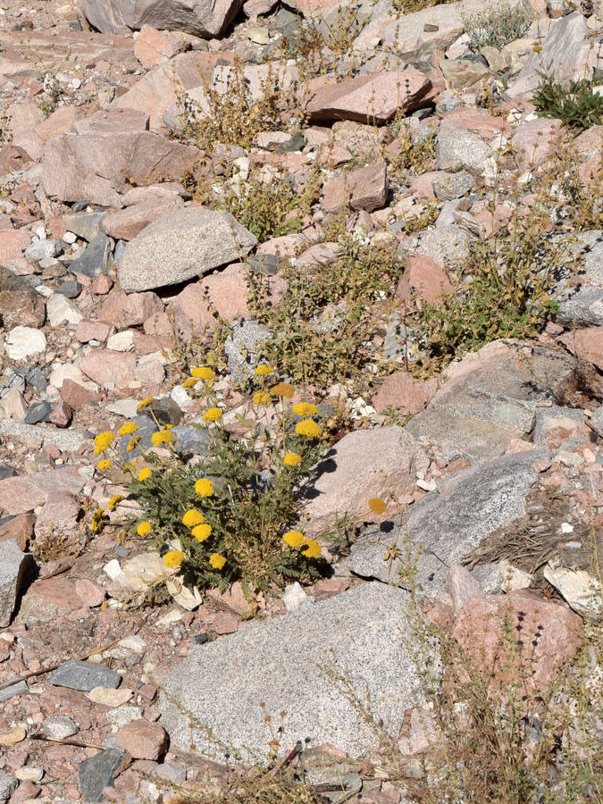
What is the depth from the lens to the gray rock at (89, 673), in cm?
419.9
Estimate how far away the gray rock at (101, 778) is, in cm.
373.4
